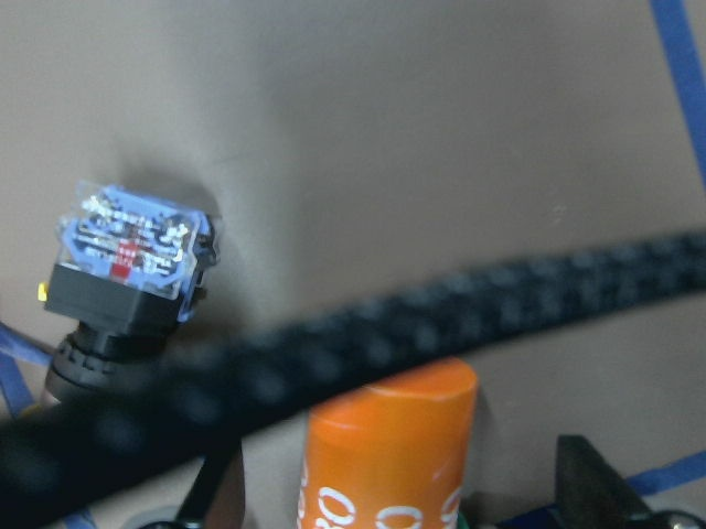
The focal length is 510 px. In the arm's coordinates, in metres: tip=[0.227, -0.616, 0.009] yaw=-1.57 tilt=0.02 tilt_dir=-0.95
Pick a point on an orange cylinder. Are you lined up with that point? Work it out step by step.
Orange cylinder: at (386, 443)
Going straight down, the gripper lands at: (395, 449)
Gap right in the picture ≈ -0.004 m
Gap up in the picture ≈ 0.017 m
Picture right, in the arm's axes = (cos(yaw), sin(yaw)) = (cos(-1.57), sin(-1.57)) = (0.001, -1.000)
Picture up, in the arm's axes = (-sin(yaw), cos(yaw)) = (1.000, 0.001)
Move = gap right · picture right + gap up · picture up = -0.004 · (0.001, -1.000) + 0.017 · (1.000, 0.001) = (0.017, 0.004) m
New position = tip + move = (0.227, -0.616) + (0.017, 0.004) = (0.244, -0.612) m
Length of the move = √(0.017² + 0.004²) = 0.017 m
Lined up (within 0.02 m)? 0.017 < 0.02, so yes
